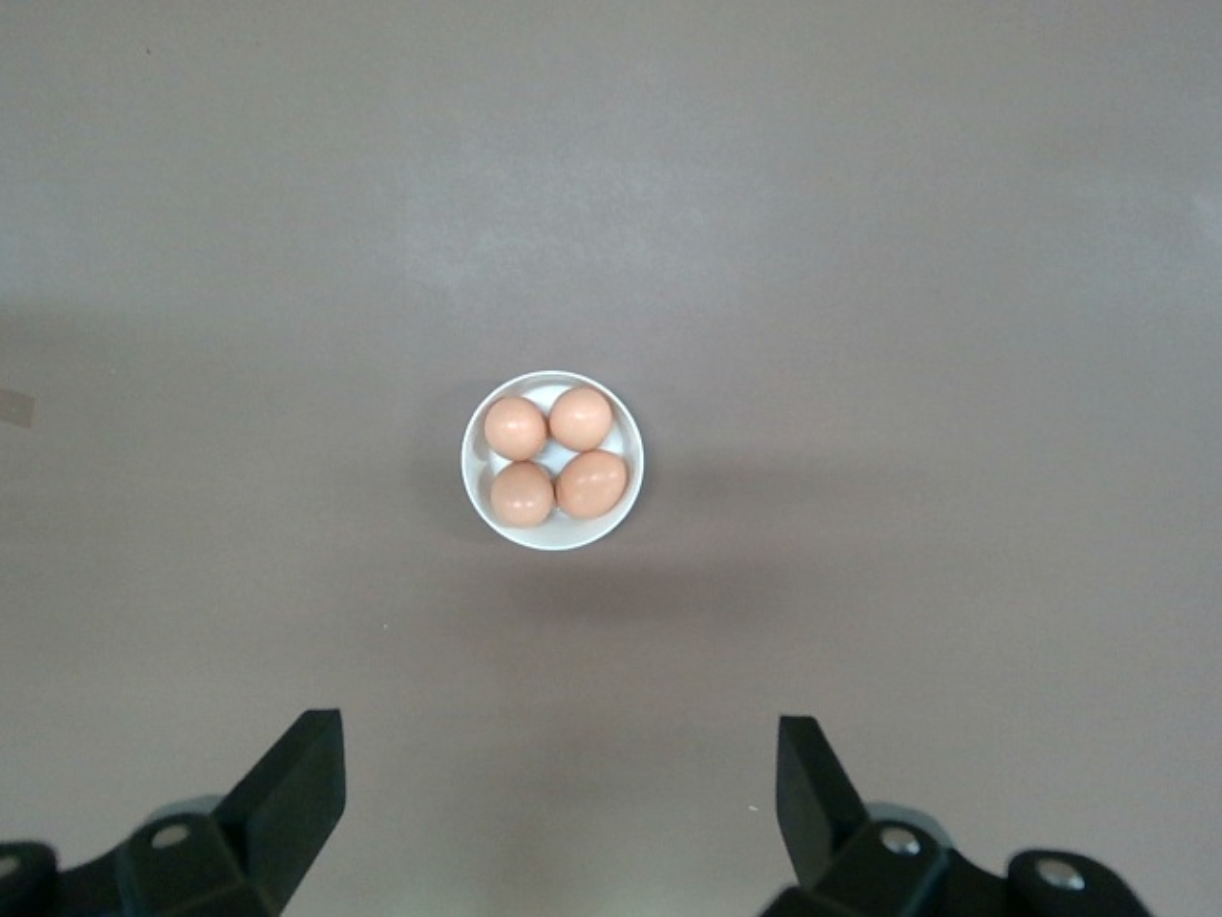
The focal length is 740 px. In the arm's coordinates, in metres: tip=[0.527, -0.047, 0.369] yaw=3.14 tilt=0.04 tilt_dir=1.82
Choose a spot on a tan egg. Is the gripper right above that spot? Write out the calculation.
Tan egg: at (592, 482)
Spot straight below the gripper: (590, 476)
Error right in the image ≈ 0.002 m
Error up in the image ≈ -0.003 m
Image right, in the arm's axes = (cos(yaw), sin(yaw)) = (cos(3.14), sin(3.14)) = (-1.000, 0.002)
Image up, in the arm's axes = (-sin(yaw), cos(yaw)) = (-0.002, -1.000)
Move = error right × image right + error up × image up = 0.002 × (-1.000, 0.002) + (-0.003) × (-0.002, -1.000) = (-0.002, 0.003) m
New position = tip + move = (0.527, -0.047) + (-0.002, 0.003) = (0.525, -0.044) m
Length of the move = √((-0.002)² + 0.003²) = 0.004 m
Lined up (within 0.02 m)? 0.004 < 0.02, so yes
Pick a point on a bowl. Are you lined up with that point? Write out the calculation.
Bowl: at (562, 533)
Spot straight below the gripper: (590, 476)
Error right in the image ≈ -0.019 m
Error up in the image ≈ -0.040 m
Image right, in the arm's axes = (cos(yaw), sin(yaw)) = (cos(3.14), sin(3.14)) = (-1.000, 0.002)
Image up, in the arm's axes = (-sin(yaw), cos(yaw)) = (-0.002, -1.000)
Move = error right × image right + error up × image up = -0.019 × (-1.000, 0.002) + (-0.040) × (-0.002, -1.000) = (0.019, 0.040) m
New position = tip + move = (0.527, -0.047) + (0.019, 0.040) = (0.546, -0.007) m
Length of the move = √(0.019² + 0.040²) = 0.044 m
Lined up (within 0.02 m)? 0.044 ≥ 0.02, so no
